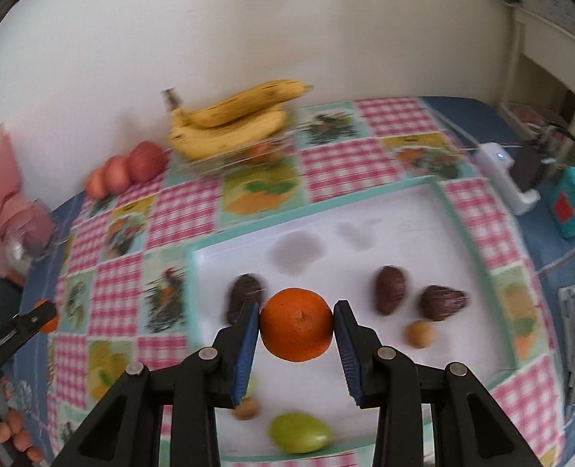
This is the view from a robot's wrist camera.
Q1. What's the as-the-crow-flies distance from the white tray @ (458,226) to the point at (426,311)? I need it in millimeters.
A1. ~104mm

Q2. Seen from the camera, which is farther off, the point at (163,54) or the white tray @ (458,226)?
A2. the point at (163,54)

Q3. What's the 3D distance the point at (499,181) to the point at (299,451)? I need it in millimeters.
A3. ~402mm

